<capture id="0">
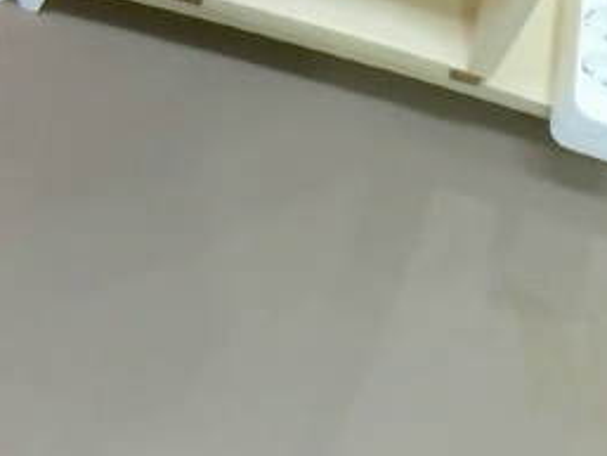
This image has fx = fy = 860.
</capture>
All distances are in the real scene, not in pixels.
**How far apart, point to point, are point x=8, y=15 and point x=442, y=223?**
approx. 34.9cm

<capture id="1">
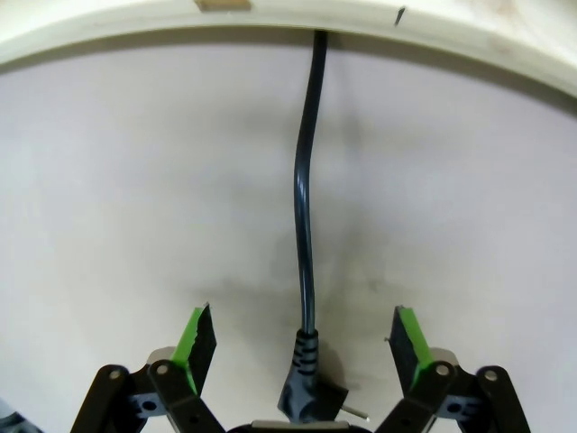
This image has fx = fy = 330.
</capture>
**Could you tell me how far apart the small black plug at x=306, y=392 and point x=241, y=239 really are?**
approx. 9.0cm

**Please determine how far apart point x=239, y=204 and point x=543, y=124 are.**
approx. 17.7cm

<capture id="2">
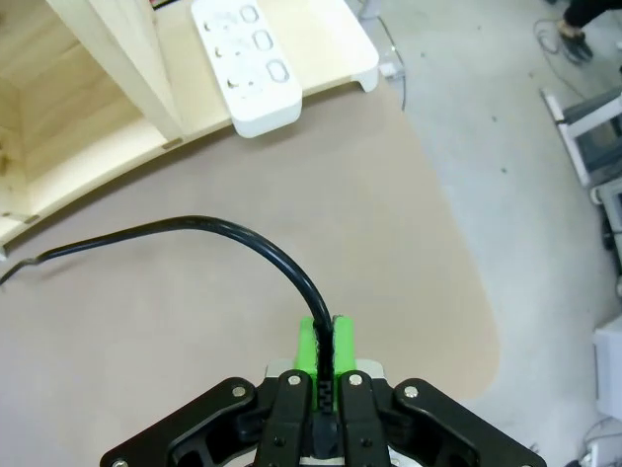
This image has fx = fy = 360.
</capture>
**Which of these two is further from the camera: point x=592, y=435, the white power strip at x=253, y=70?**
point x=592, y=435

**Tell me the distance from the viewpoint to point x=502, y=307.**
approx. 131.5cm

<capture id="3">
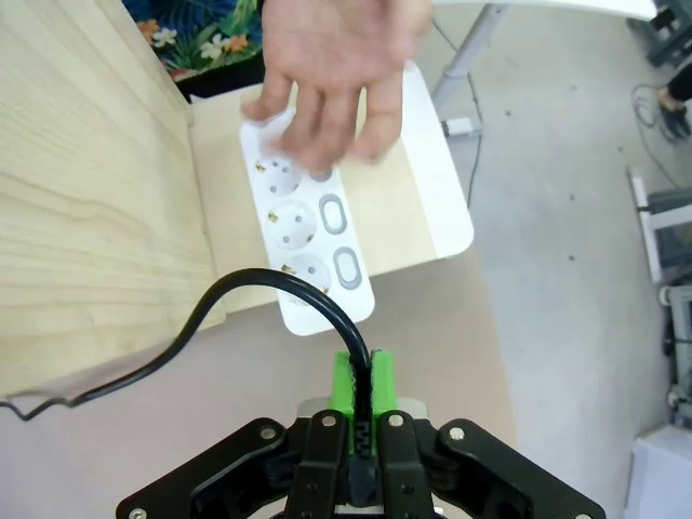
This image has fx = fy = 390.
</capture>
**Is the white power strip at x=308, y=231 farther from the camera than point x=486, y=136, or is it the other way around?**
point x=486, y=136

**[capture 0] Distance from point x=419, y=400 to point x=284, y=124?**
approx. 20.8cm

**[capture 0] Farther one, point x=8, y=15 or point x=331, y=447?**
point x=8, y=15

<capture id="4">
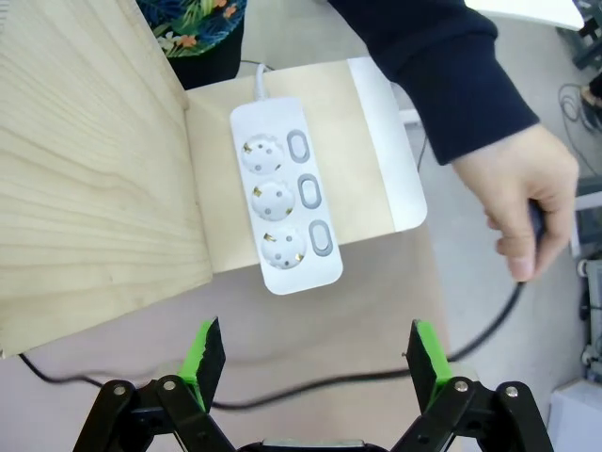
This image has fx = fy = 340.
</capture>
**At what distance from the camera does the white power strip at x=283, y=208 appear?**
approx. 29.3cm

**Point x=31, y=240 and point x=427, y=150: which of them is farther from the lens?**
point x=427, y=150

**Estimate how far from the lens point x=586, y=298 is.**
approx. 135.3cm

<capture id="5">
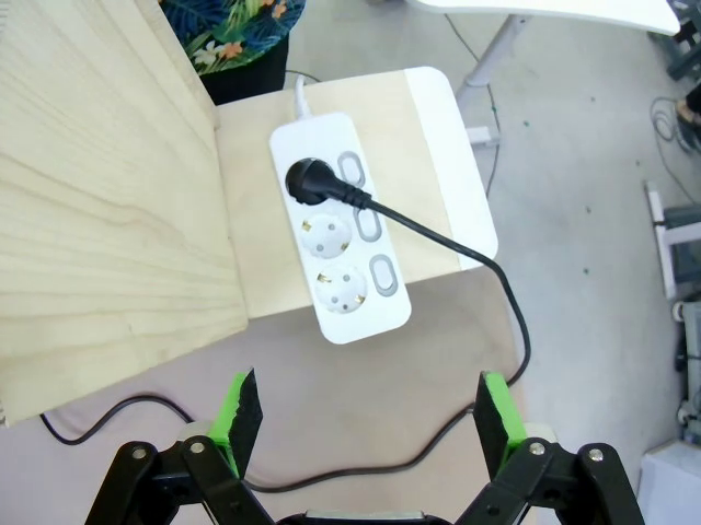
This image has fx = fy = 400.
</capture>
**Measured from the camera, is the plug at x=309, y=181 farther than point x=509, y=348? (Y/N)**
N

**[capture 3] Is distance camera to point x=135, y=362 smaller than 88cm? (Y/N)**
Y

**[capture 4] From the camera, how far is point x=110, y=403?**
approx. 7.9cm

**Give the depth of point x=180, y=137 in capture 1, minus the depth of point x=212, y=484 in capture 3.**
8.8cm

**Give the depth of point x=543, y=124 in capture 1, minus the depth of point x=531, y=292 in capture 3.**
-119.9cm

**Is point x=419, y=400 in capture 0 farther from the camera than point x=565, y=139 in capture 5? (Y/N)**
N

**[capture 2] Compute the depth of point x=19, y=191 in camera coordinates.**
approx. 29.5cm

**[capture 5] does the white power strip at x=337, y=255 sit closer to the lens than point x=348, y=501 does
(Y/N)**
Y

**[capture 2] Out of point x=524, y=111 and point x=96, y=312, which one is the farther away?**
point x=524, y=111

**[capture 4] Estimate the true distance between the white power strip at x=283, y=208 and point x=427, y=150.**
approx. 124.3cm

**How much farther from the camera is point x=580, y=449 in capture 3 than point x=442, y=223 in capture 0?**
73.5cm

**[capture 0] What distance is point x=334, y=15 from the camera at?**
approx. 54.5cm

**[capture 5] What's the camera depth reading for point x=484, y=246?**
approx. 33.9cm

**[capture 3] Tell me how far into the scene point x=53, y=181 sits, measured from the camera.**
approx. 10.5cm

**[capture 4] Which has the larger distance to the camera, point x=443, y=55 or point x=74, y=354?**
point x=74, y=354

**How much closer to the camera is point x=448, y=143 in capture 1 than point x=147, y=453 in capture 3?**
20.5cm

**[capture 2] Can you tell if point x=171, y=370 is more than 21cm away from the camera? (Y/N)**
Y

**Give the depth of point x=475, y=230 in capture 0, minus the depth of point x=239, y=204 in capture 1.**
40.5cm

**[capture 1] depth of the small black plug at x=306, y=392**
approx. 15.9cm

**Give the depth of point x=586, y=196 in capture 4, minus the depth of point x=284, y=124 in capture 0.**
64.4cm

